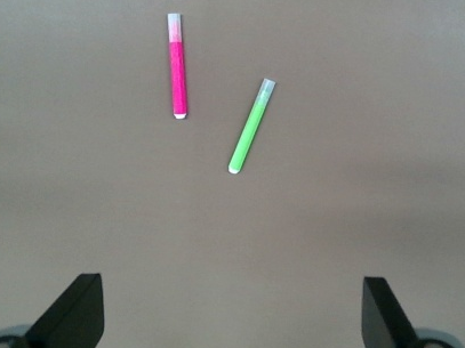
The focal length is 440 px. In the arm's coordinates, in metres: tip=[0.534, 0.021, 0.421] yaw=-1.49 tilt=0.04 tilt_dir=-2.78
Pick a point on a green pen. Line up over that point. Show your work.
Green pen: pixel (251, 127)
Where the gripper would land: (251, 124)
Error right in the picture ≈ 0.000 m
Error up in the picture ≈ -0.004 m
Picture right, in the arm's axes = (cos(yaw), sin(yaw)) = (cos(-1.49), sin(-1.49)) = (0.081, -0.997)
Picture up, in the arm's axes = (-sin(yaw), cos(yaw)) = (0.997, 0.081)
Move = error right × picture right + error up × picture up = 0.000 × (0.081, -0.997) + (-0.004) × (0.997, 0.081) = (-0.004, 0.000) m
New position = tip + move = (0.534, 0.021) + (-0.004, 0.000) = (0.530, 0.021) m
Distance to move = √((-0.004)² + 0.000²) = 0.004 m
Lined up before the move (within 0.02 m)? 0.004 < 0.02, so yes
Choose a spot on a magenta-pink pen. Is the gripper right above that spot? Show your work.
Magenta-pink pen: pixel (177, 66)
Where the gripper would land: (251, 124)
Error right in the picture ≈ -0.093 m
Error up in the picture ≈ 0.076 m
Picture right, in the arm's axes = (cos(yaw), sin(yaw)) = (cos(-1.49), sin(-1.49)) = (0.081, -0.997)
Picture up, in the arm's axes = (-sin(yaw), cos(yaw)) = (0.997, 0.081)
Move = error right × picture right + error up × picture up = -0.093 × (0.081, -0.997) + 0.076 × (0.997, 0.081) = (0.068, 0.099) m
New position = tip + move = (0.534, 0.021) + (0.068, 0.099) = (0.602, 0.120) m
Distance to move = √(0.068² + 0.099²) = 0.120 m
Lined up (within 0.02 m)? 0.120 ≥ 0.02, so no
